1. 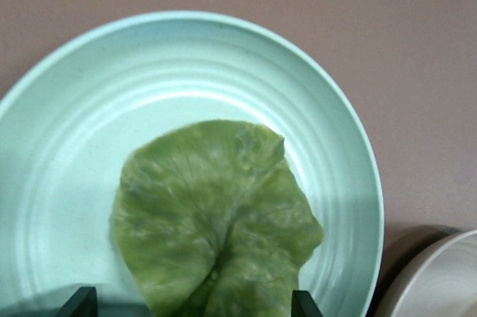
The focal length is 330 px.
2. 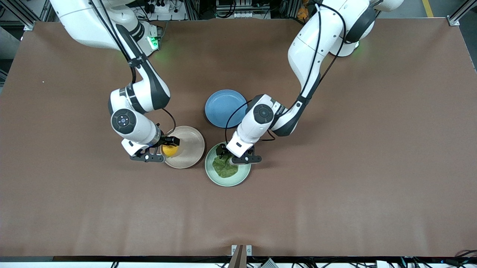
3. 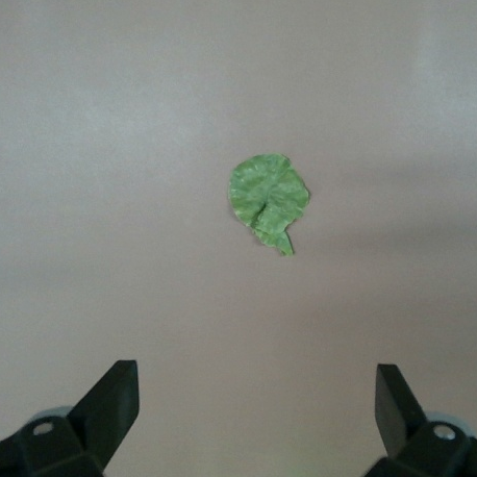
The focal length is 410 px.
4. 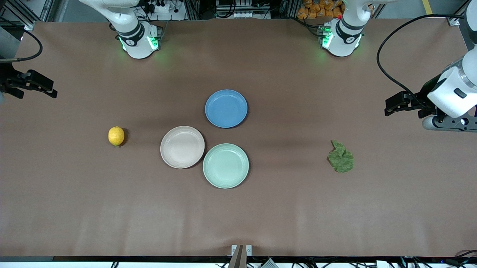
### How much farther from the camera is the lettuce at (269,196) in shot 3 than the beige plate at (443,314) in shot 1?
33.5 centimeters.

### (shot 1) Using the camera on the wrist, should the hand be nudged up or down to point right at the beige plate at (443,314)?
Down.

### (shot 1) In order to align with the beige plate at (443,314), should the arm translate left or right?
Right.

